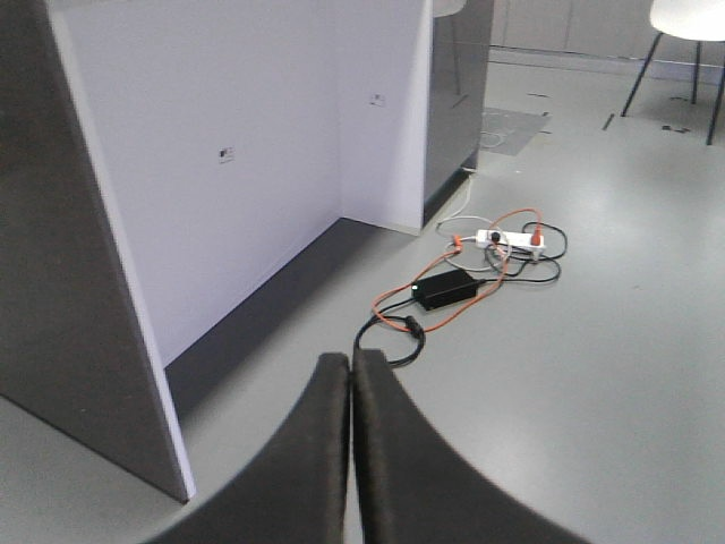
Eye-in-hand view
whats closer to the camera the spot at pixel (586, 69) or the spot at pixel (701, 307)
the spot at pixel (701, 307)

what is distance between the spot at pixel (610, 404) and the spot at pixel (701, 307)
0.5 meters

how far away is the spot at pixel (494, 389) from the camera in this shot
1.3 meters

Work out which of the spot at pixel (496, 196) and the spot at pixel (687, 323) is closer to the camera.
the spot at pixel (687, 323)

